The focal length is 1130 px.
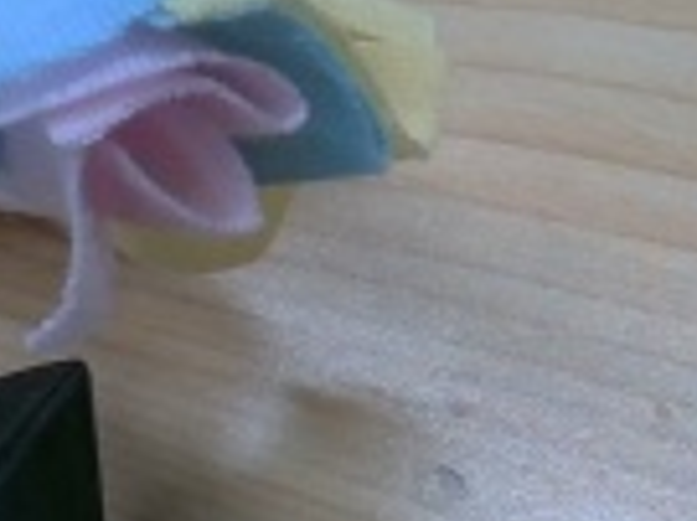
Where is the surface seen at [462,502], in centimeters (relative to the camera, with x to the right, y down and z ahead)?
(1.1, 2.3, 10.4)

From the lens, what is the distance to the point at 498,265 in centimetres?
12.0

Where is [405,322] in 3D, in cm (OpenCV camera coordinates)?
(0.6, 0.7, 11.6)

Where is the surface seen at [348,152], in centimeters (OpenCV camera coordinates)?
(0.0, -0.7, 7.2)

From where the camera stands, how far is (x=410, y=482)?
106 millimetres

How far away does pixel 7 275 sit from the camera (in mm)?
122

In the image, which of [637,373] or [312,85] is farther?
[637,373]

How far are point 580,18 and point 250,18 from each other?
0.085 m

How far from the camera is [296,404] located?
111 millimetres

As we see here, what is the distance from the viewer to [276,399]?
0.112 m

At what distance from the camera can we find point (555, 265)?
0.392ft

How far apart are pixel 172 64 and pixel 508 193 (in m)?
0.069

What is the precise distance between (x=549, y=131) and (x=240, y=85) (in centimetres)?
7.1

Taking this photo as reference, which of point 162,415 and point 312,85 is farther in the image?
point 162,415

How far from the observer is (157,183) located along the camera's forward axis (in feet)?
0.218

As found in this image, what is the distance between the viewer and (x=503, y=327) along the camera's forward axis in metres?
0.115

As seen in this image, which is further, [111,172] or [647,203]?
[647,203]

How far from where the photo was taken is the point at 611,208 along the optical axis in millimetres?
123

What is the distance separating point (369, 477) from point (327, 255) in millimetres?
26

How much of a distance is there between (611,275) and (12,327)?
0.206 feet
